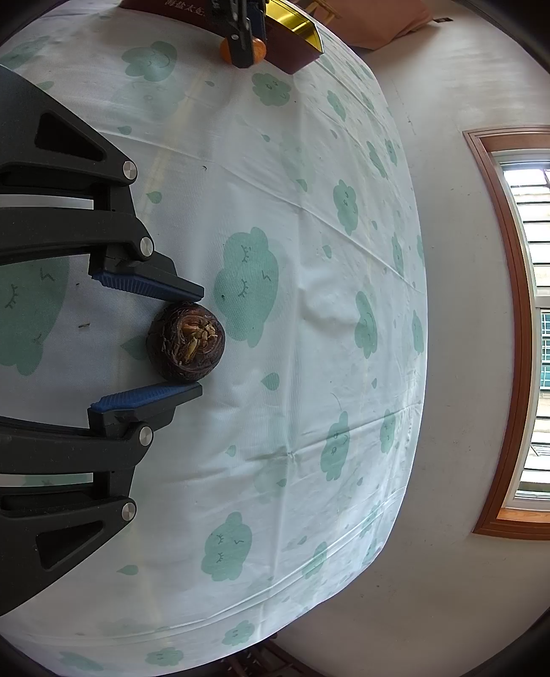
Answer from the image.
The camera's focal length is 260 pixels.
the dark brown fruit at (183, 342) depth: 10.6 cm.
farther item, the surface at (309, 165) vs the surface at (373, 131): The surface at (373, 131).
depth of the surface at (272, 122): 16.3 cm.
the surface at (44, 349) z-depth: 8.2 cm.
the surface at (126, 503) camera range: 6.3 cm.
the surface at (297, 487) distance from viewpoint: 18.4 cm.
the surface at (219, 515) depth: 13.8 cm.
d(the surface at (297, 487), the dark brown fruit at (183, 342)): 15.4 cm.
